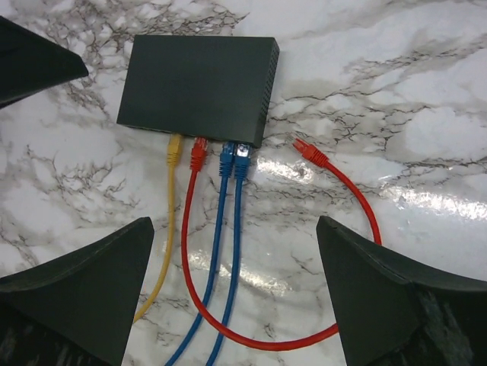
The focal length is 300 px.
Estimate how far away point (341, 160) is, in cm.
26.8
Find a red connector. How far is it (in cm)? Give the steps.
Position in the image: (198, 152)
Opposite edges: (194, 171), (202, 138)
Apparent size = √((202 - 194)² + (171 - 138)²) = 34 px
Physical size ≈ 3.4 cm
Distance = focal length × physical size / apparent size = 300 × 3.4 / 34 = 30.0 cm
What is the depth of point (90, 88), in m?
0.37
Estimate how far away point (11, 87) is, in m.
0.16
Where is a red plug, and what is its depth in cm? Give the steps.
Position in the image: (308, 150)
Opposite edges: (294, 142), (326, 163)
Apparent size = √((326 - 294)² + (163 - 142)²) = 38 px
Physical size ≈ 3.4 cm
Distance = focal length × physical size / apparent size = 300 × 3.4 / 38 = 26.8 cm
